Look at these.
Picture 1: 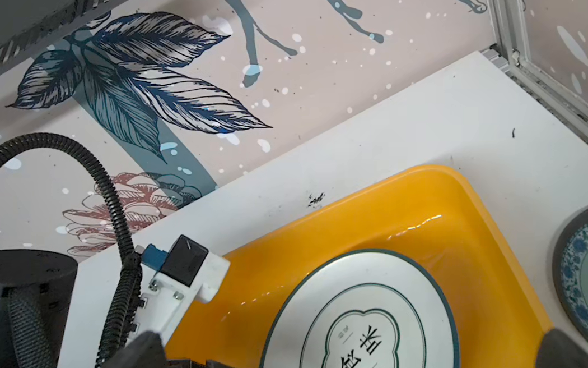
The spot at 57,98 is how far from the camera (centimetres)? Its depth is about 61.8 cm.
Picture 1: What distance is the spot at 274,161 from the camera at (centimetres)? 67.9 cm, roughly.
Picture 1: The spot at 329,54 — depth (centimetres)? It's roughly 59.5 cm from the lens.
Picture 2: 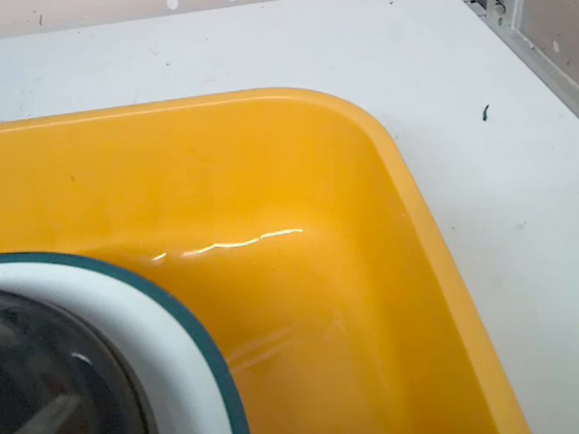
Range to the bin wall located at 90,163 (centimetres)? Maybe 25.1 cm.
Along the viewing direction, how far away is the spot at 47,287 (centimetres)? 20.3 cm, roughly.
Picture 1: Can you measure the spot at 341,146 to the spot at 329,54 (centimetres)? The distance is about 14.1 cm.
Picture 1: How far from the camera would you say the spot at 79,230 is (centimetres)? 76.9 cm or so.
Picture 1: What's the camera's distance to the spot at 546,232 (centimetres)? 35.7 cm from the camera.
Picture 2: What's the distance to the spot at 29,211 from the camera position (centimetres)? Roughly 26.0 cm.
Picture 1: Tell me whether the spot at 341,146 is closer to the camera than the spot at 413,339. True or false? false
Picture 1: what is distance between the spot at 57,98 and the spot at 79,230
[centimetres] About 25.1 cm, straight-line.
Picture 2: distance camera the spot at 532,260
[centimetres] 26.0 cm from the camera.
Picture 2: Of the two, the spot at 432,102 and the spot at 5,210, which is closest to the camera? I'd say the spot at 5,210.
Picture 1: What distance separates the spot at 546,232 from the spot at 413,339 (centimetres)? Straight line: 17.4 cm.
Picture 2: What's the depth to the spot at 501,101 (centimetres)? Depth: 34.5 cm.
